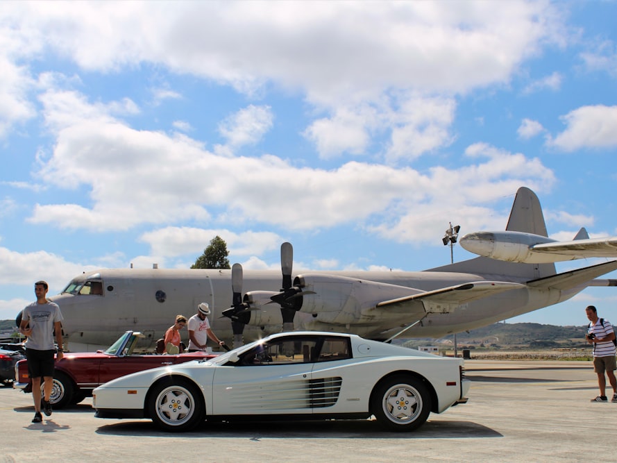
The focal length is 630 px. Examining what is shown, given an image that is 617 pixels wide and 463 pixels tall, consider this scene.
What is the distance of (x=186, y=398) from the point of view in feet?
25.4

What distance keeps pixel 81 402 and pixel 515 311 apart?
18494mm

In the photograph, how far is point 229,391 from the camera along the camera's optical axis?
7.71 meters

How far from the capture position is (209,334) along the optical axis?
12660mm

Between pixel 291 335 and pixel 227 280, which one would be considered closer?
pixel 291 335

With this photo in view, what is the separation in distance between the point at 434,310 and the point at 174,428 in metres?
14.4

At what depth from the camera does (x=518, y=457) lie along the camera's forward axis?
587cm

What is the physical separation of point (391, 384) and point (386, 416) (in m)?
0.38

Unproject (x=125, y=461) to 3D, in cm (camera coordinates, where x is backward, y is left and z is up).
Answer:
(-556, 163, -205)

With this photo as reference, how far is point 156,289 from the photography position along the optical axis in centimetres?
2110

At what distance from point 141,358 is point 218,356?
2852 millimetres

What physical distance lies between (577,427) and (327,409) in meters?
3.07

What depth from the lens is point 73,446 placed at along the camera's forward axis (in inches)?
253

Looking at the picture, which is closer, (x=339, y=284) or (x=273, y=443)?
(x=273, y=443)

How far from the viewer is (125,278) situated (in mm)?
21000

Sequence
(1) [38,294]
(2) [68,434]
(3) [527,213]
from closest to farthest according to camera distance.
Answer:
(2) [68,434], (1) [38,294], (3) [527,213]

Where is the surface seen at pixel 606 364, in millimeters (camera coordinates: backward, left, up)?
(-11460, -5393, -2411)

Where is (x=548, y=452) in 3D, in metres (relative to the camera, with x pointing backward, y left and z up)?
(-6.06, -2.30, -2.12)

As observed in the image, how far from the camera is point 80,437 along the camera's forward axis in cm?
709

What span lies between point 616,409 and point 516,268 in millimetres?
17358

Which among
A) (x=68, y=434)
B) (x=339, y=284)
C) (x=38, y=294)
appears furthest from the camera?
(x=339, y=284)

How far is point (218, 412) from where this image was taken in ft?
25.1
